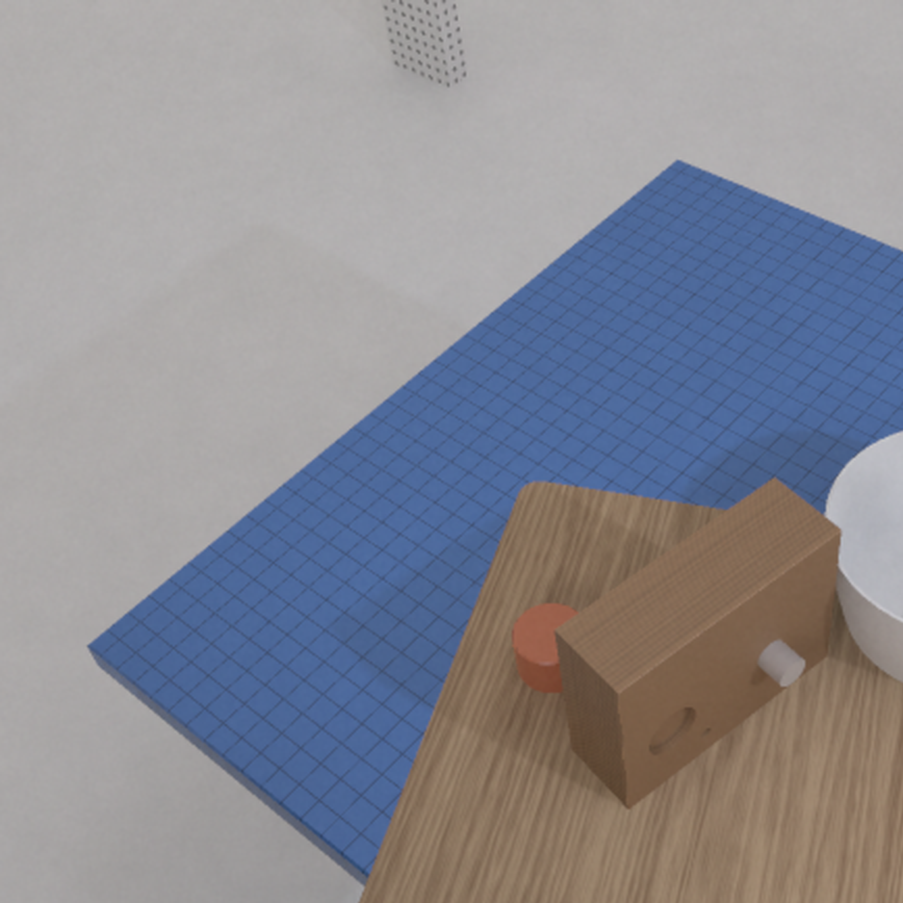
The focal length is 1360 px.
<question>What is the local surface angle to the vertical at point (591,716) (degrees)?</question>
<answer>roughly 0°</answer>
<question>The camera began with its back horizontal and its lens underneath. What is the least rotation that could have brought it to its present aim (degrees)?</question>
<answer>roughly 44°</answer>
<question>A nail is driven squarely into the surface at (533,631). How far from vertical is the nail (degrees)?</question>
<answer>roughly 0°</answer>
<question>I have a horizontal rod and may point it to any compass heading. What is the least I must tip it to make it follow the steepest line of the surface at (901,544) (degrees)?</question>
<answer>roughly 0°</answer>
